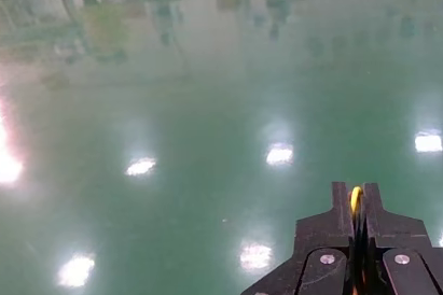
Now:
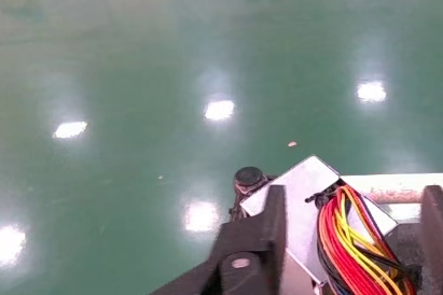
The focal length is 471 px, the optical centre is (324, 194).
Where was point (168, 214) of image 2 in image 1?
[227, 256]
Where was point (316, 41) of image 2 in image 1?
[376, 95]
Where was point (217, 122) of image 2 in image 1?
[278, 170]
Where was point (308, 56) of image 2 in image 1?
[368, 109]
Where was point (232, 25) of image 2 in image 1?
[297, 77]
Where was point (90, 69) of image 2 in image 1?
[166, 115]
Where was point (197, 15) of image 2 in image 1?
[266, 67]
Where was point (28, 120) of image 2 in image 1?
[109, 160]
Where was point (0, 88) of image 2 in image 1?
[88, 130]
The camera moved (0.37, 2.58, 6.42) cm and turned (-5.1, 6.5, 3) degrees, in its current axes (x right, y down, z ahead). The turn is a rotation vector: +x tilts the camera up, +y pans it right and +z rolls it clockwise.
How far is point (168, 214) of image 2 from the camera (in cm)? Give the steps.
Match in image 1: (227, 256)
Lens distortion: small
Corrected for the turn = (227, 256) rotated by (5.1, -6.5, -3) degrees = (173, 221)
Shift in y = 221 - 214 = 7 px, too small to triangulate
Depth: about 162.9 cm
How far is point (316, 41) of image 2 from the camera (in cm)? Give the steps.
Match in image 1: (376, 95)
Lens distortion: small
Corrected for the turn = (376, 95) rotated by (5.1, -6.5, -3) degrees = (316, 50)
Shift in y = 50 - 41 = 9 px, too small to triangulate
Depth: about 256.2 cm
